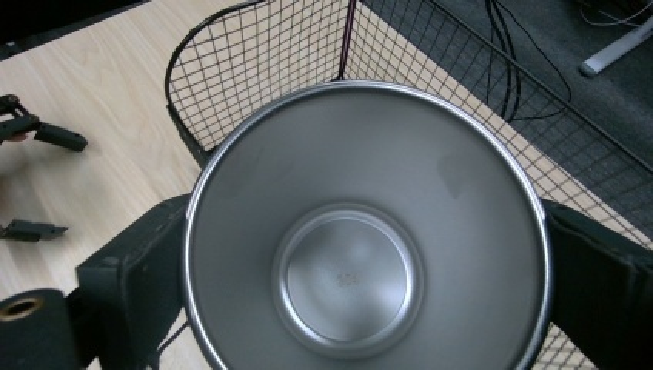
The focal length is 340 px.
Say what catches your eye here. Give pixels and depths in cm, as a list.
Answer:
- steel cup [362,238]: 10.7 cm

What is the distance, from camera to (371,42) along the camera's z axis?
0.453m

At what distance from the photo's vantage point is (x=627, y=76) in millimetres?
1293

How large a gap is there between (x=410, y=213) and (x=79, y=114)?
421 mm

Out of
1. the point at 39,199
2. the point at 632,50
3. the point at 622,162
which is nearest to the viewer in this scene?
the point at 39,199

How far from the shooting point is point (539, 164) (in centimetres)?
39.3

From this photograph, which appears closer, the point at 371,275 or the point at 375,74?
the point at 371,275

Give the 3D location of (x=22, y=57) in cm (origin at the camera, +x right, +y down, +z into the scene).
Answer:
(-36.8, -15.4, 40.4)

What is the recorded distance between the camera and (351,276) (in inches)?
4.07

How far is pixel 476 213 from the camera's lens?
3.60 inches

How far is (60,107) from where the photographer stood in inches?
14.94

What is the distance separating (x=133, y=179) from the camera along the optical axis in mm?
350

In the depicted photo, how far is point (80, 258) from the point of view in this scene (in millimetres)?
312

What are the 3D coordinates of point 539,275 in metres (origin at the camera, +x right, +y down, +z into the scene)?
(0.050, 0.021, 0.078)

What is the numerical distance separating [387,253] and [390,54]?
399 mm

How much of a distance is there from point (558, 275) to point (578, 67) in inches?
63.35

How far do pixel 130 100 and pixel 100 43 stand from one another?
104mm

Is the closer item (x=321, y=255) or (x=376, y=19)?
(x=321, y=255)
